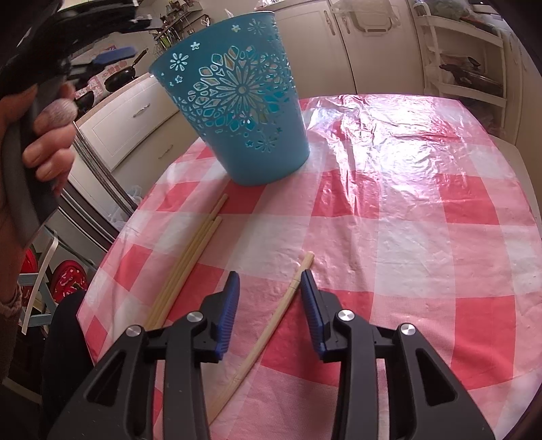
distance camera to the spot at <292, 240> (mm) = 155
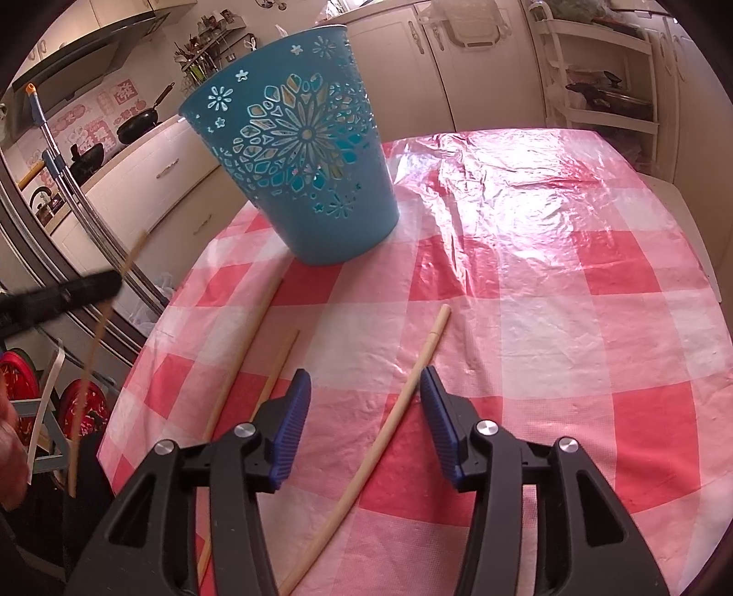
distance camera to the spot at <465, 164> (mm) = 244
